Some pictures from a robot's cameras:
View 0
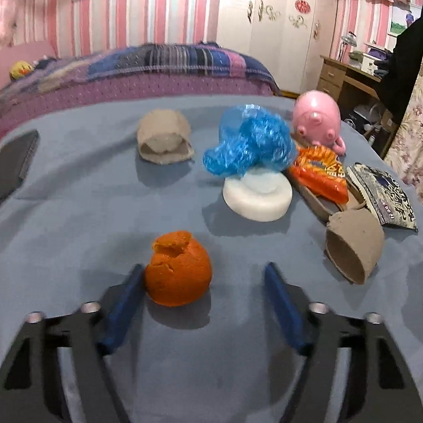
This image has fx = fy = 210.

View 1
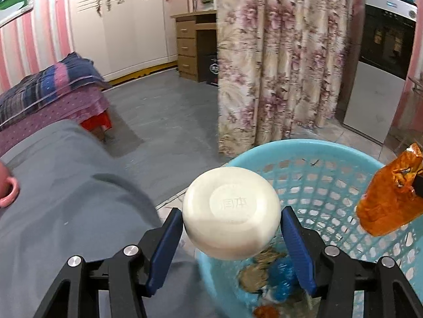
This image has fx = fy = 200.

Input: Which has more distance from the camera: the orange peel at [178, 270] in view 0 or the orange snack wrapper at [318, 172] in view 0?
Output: I think the orange snack wrapper.
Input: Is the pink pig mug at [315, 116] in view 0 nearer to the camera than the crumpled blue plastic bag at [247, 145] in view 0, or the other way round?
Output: The crumpled blue plastic bag, by the look of it.
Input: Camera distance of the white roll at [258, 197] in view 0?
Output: About 15.6 cm.
